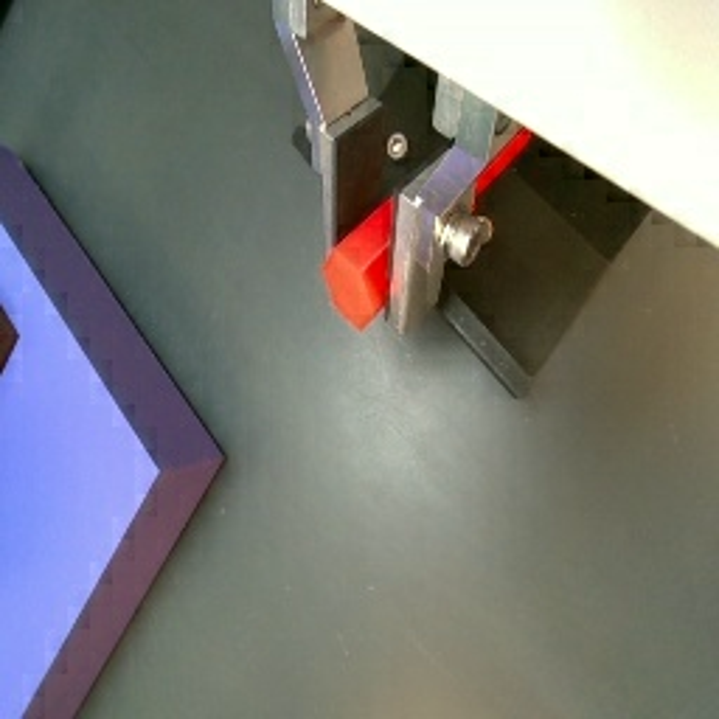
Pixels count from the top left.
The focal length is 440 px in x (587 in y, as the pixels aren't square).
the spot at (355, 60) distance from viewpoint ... 130 mm
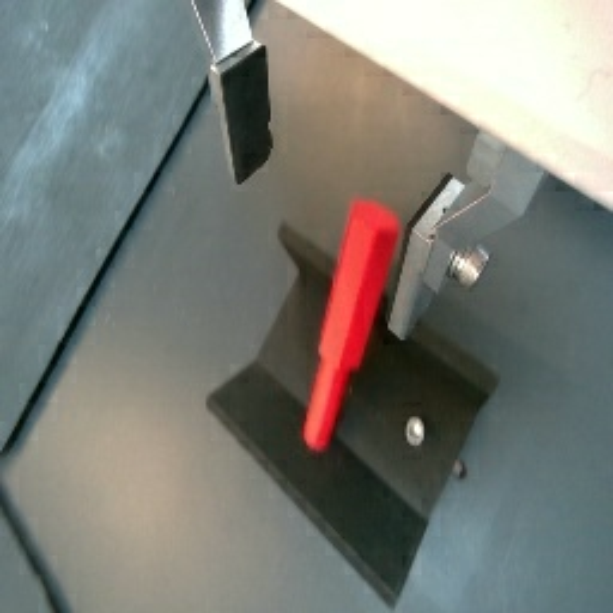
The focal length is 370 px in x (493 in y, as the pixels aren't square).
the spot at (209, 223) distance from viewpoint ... 281 mm
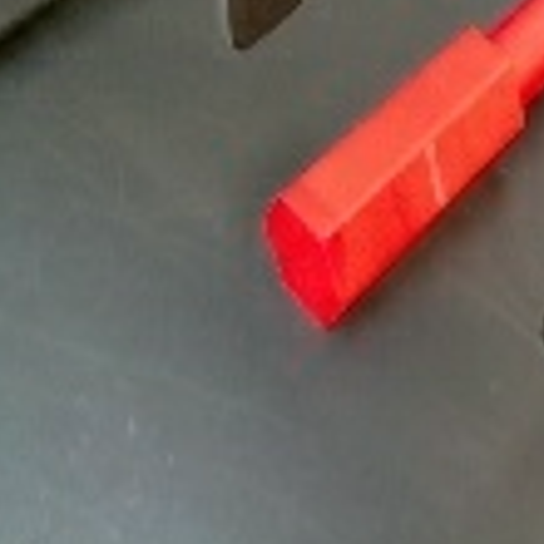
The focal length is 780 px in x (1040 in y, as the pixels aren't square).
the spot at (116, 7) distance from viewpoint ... 206 mm
